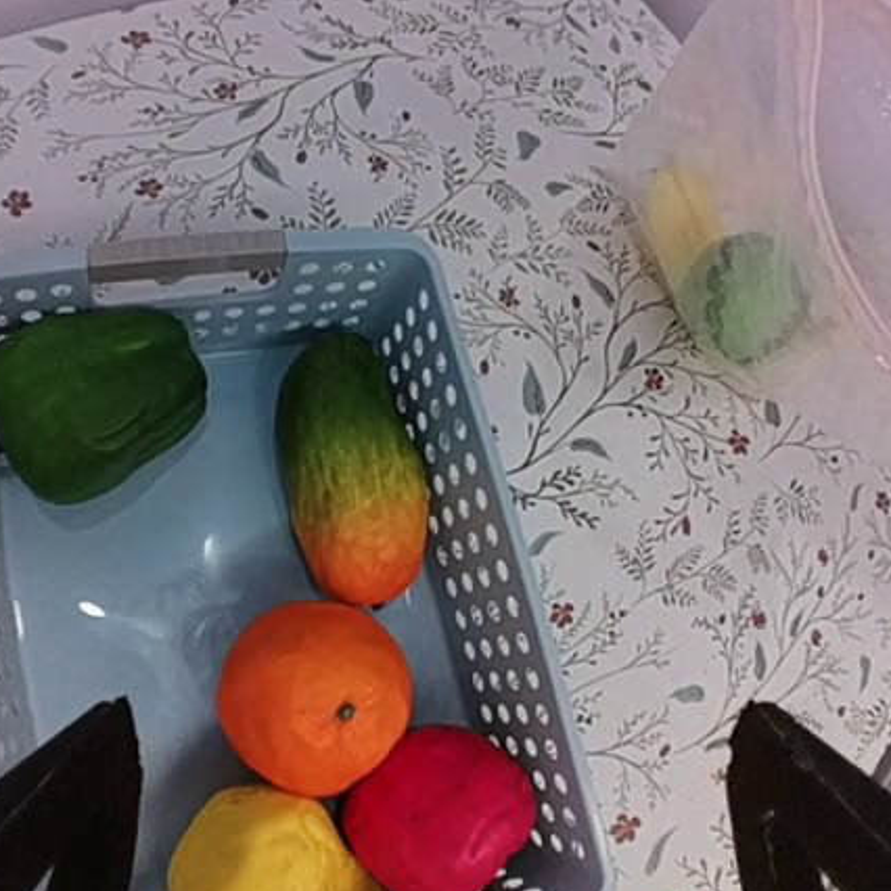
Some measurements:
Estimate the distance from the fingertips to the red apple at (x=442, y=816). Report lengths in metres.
0.163 metres away.
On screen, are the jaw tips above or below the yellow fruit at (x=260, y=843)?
The jaw tips appear above the yellow fruit at (x=260, y=843) in the image.
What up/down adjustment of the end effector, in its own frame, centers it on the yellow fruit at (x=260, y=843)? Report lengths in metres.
It's 0.142 metres down.
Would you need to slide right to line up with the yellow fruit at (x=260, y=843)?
No.
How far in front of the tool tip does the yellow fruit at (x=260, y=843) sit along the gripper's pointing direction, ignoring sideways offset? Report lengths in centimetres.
About 5.7 centimetres.
